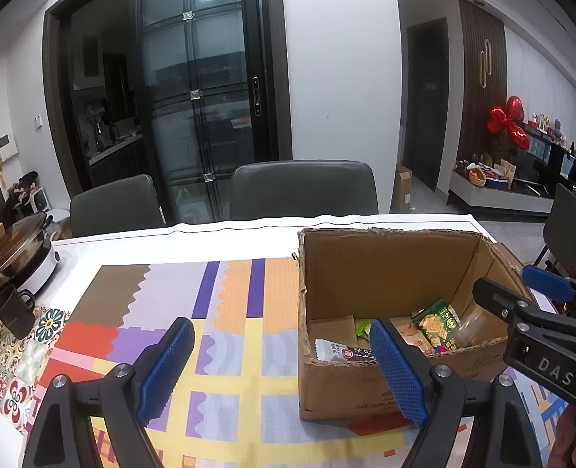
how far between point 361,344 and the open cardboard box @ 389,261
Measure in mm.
114 mm.
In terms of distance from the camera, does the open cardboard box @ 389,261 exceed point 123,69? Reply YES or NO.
NO.
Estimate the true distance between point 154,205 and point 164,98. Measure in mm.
884 mm.
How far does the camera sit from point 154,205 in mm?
664 mm.
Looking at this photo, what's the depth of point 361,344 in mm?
285 mm.
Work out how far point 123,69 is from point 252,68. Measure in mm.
2771 mm.
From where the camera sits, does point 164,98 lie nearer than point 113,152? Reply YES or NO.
YES.
